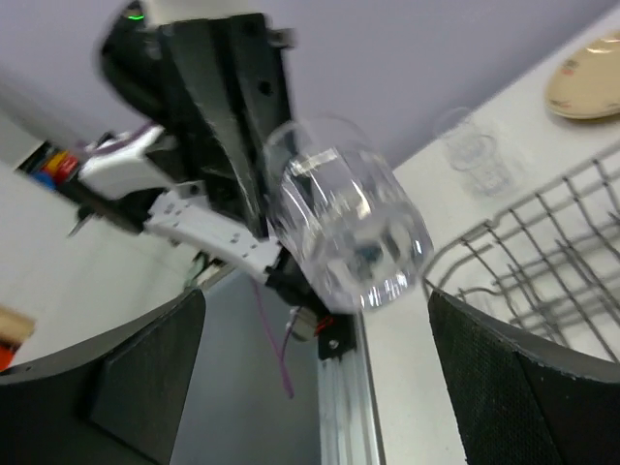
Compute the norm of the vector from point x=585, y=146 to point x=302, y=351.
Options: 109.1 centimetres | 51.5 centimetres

51.5 centimetres

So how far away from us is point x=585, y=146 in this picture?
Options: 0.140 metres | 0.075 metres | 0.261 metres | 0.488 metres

0.488 metres

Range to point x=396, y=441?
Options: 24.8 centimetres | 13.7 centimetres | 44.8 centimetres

44.8 centimetres

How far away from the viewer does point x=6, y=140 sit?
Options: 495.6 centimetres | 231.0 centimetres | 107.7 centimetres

231.0 centimetres

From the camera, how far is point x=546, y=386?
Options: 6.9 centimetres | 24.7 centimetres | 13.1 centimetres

6.9 centimetres

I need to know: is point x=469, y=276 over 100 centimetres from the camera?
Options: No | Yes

No

